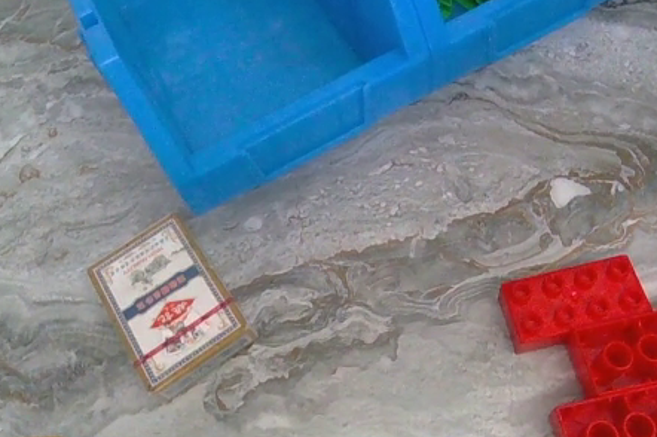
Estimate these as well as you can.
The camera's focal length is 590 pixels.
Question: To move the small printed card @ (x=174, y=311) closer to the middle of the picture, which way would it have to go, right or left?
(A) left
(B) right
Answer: B

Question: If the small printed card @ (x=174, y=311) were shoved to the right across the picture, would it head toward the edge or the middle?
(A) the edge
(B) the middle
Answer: B

